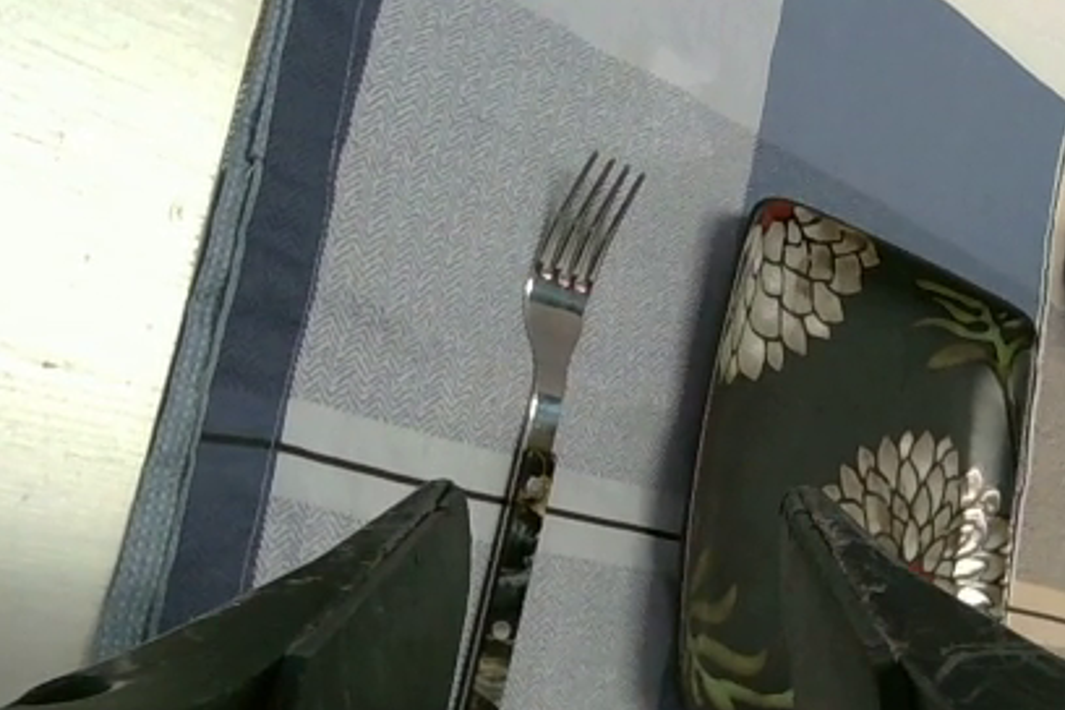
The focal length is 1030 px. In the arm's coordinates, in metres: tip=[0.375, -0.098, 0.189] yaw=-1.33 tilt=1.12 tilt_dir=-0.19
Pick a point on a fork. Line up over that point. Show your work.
Fork: at (528, 476)
Going straight down, the gripper lands at: (238, 489)
Error right in the image: about 0.089 m
Error up in the image: about 0.004 m
Image right, in the arm's axes = (cos(yaw), sin(yaw)) = (cos(-1.33), sin(-1.33)) = (0.238, -0.971)
Image up, in the arm's axes = (-sin(yaw), cos(yaw)) = (0.971, 0.238)
Move = error right * image right + error up * image up = 0.089 * (0.238, -0.971) + 0.004 * (0.971, 0.238) = (0.025, -0.085) m
Goal = tip + move = (0.375, -0.098) + (0.025, -0.085) = (0.400, -0.183) m
Distance to move = sqrt(0.025^2 + (-0.085)^2) = 0.089 m
Lined up before the move (within 0.02 m)? 0.089 >= 0.02, so no
